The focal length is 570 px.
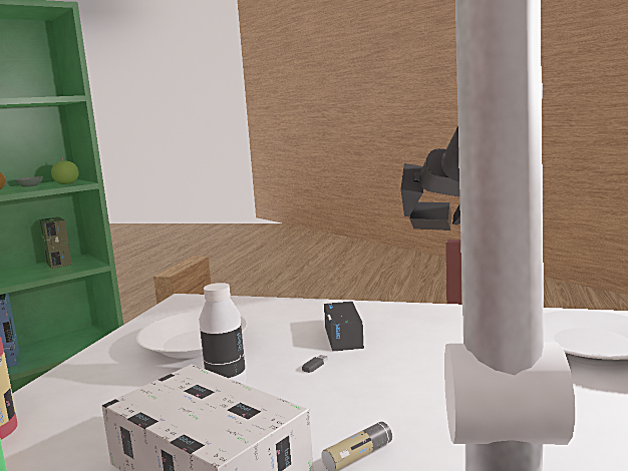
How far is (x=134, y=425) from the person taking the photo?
1.635 ft

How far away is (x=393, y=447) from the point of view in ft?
1.79

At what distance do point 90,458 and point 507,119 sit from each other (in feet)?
1.62

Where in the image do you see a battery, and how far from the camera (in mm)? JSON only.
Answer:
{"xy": [356, 446], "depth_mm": 521}

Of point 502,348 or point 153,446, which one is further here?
point 153,446

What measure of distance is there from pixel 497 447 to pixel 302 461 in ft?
0.72

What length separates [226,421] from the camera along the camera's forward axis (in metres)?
0.49

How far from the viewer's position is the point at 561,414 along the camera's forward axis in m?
0.32

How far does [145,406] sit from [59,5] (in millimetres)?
1534

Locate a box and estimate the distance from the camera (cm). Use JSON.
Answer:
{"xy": [343, 326], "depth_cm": 76.2}

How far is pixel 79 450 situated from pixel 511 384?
1.471 ft

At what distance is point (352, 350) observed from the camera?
76.9 centimetres

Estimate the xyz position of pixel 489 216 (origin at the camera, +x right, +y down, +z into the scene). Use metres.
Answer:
(0.097, -0.010, 0.319)

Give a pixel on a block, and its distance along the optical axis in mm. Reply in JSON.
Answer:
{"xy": [431, 215], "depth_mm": 837}

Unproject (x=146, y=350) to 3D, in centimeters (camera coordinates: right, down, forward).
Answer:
(-23.7, 16.3, 81.4)

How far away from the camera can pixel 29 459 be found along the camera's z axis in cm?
56.5

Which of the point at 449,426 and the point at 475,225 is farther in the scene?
the point at 449,426

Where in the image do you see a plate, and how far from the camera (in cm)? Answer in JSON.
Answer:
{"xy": [592, 334], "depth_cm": 76.1}

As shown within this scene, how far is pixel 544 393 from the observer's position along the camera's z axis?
317mm

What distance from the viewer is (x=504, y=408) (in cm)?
31.9
